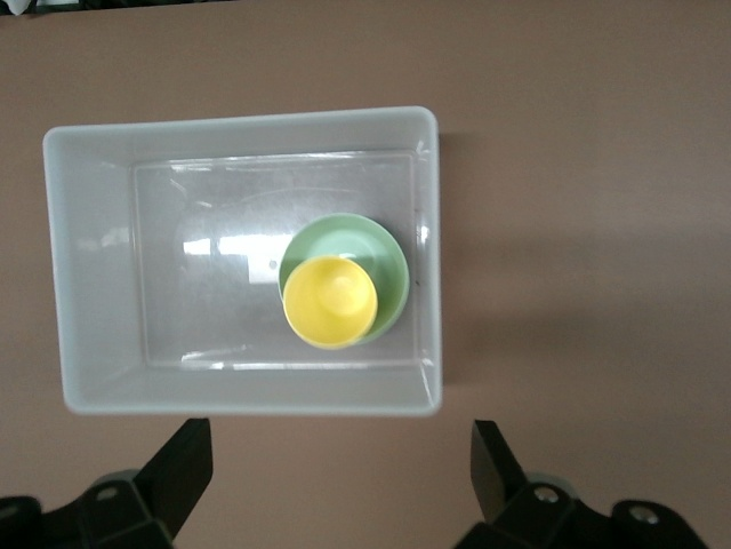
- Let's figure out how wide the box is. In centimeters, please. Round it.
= 32
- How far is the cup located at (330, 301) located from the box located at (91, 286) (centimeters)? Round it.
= 22
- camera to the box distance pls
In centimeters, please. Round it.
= 40
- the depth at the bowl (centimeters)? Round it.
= 41
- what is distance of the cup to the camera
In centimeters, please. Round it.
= 39
